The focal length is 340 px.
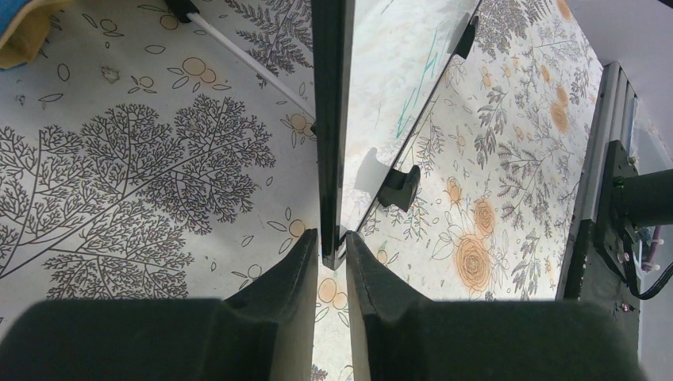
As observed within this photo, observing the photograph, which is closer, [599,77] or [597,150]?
[597,150]

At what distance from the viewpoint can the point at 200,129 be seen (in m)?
0.164

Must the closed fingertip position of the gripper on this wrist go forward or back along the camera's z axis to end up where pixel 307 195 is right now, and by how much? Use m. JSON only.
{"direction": "forward", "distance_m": 0.039}

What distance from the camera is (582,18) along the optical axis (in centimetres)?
55.8

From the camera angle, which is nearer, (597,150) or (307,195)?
(307,195)

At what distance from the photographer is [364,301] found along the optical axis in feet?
0.242

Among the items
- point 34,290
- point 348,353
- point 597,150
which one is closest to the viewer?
point 34,290

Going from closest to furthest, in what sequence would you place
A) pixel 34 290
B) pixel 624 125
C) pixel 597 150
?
pixel 34 290, pixel 597 150, pixel 624 125

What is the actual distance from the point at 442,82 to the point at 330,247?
212 mm

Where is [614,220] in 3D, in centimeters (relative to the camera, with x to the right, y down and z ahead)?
(32.1, 3.0, 39.2)

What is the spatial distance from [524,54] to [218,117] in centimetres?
37.5

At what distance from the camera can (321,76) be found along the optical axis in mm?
67

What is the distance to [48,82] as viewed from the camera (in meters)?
0.134

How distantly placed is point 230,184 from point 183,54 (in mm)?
69

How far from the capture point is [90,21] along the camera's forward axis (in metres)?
0.147

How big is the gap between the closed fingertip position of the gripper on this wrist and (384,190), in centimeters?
6.2

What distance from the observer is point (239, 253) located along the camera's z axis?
16.1 cm

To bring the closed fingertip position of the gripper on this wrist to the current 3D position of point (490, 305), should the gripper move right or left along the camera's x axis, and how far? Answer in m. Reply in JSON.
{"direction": "right", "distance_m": 0.017}

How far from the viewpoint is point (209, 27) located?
174 mm

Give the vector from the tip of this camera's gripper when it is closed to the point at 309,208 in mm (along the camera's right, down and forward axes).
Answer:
(-13, -11, 38)

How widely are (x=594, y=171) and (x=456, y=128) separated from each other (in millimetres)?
259

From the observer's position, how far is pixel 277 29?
0.202 metres

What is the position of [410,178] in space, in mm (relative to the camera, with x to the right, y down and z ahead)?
(41, -9, 195)

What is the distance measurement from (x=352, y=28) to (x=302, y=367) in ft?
0.233

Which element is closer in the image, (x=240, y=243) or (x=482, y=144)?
(x=240, y=243)

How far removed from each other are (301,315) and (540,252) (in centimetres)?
30.8

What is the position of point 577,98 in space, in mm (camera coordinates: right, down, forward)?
(322, -129, 454)
